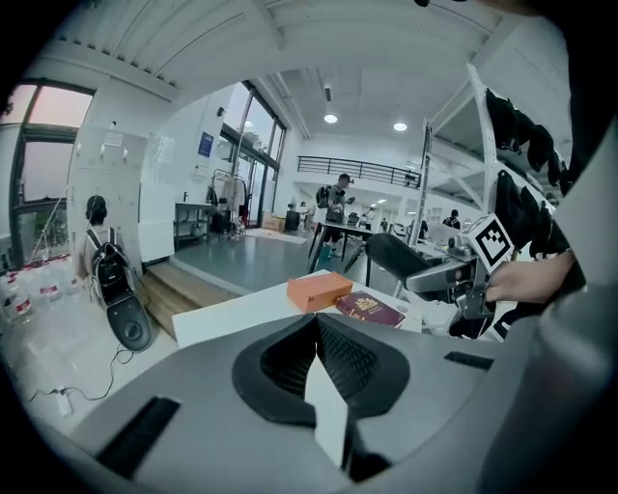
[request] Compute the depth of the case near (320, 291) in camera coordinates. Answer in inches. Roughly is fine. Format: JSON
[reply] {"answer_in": 20}
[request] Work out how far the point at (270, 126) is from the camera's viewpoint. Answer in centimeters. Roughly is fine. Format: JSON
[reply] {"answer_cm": 438}
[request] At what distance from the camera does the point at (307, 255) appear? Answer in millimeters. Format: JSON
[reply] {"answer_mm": 2972}
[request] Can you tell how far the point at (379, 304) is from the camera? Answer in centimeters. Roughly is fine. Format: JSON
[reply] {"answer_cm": 53}
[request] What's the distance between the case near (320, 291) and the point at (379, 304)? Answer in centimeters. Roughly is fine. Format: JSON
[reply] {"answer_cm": 25}
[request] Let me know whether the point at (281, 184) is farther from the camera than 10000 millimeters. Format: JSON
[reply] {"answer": false}
